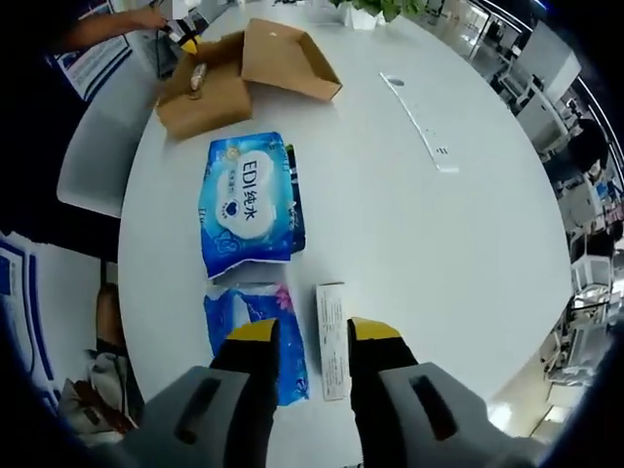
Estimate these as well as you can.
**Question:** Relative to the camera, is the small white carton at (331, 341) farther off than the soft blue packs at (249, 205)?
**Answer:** No.

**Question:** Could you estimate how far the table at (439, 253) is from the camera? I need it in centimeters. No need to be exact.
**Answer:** 25

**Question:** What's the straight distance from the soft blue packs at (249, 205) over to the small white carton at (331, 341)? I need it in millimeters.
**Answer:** 163

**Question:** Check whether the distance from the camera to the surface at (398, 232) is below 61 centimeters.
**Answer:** Yes.

